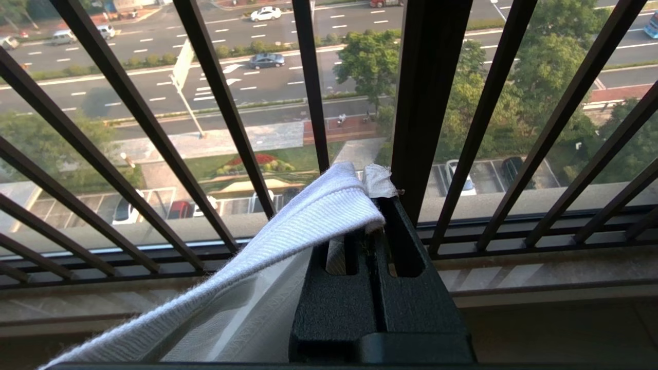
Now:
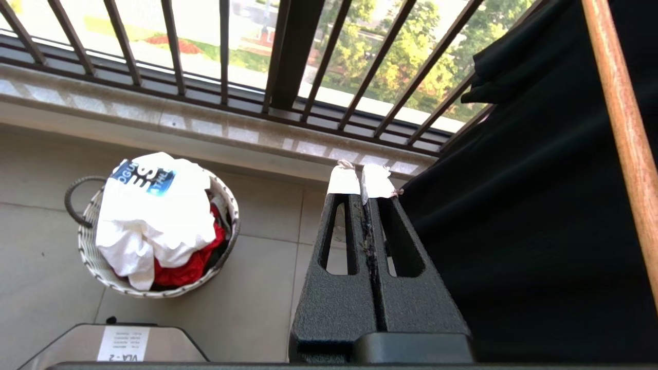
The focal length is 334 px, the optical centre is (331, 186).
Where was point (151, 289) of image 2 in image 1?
out of view
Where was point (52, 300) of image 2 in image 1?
out of view
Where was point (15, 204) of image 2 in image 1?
out of view
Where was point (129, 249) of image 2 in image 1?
out of view
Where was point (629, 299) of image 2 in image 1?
out of view
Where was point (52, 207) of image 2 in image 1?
out of view
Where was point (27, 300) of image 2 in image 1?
out of view
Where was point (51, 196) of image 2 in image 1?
out of view
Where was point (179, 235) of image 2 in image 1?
out of view
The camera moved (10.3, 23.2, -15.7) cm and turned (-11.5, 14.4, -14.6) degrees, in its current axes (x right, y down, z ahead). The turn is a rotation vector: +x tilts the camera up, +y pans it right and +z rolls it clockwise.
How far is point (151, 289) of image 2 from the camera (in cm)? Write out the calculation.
Match in image 1: out of view, so can't triangulate
Depth ≈ 82.5 cm
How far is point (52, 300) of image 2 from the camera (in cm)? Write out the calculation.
Match in image 1: out of view, so can't triangulate
Depth ≈ 97.2 cm
